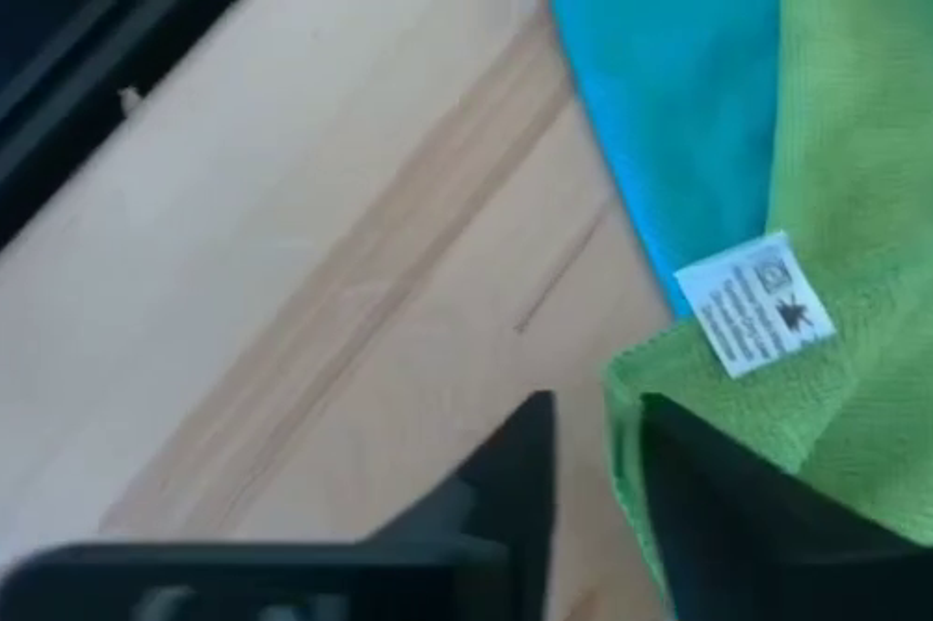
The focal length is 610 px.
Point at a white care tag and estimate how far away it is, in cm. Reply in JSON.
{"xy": [755, 303], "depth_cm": 13.7}
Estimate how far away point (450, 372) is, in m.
0.15
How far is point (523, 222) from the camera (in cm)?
15.5
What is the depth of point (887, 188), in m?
0.14
